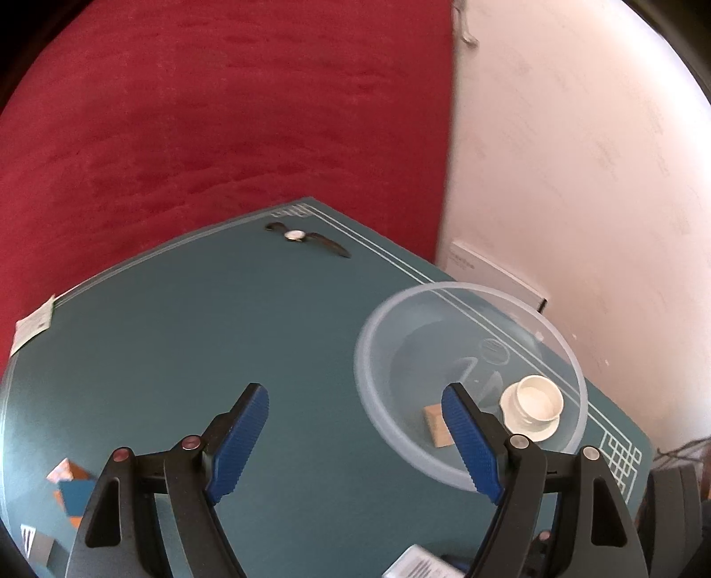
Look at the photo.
Find the depth of the spot at (292, 447). (in cm) Digits only.
Answer:
18.9
The spot at (451, 521) or the spot at (385, 192): which one is nearer the camera?
Answer:
spot at (451, 521)
In this photo, does the spot at (314, 462) lie less than 26 cm from the point the shot was taken from? Yes or no?
Answer:
yes
